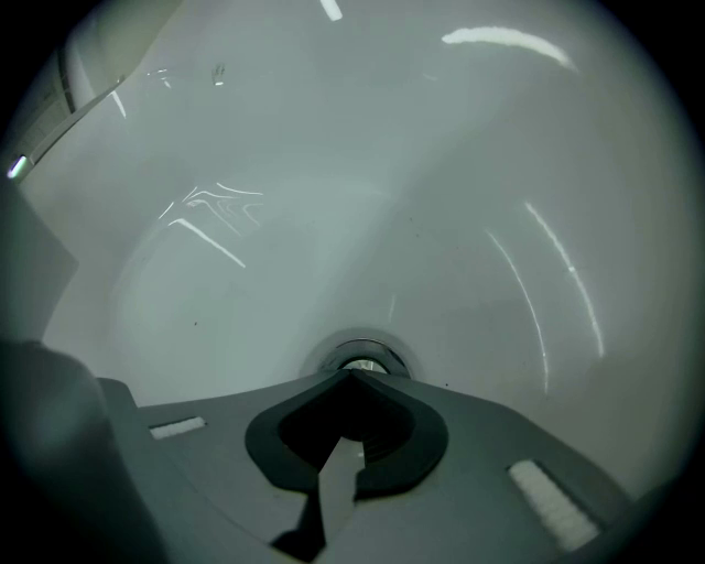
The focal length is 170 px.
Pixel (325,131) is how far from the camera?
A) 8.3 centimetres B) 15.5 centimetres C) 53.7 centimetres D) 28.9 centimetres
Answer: B
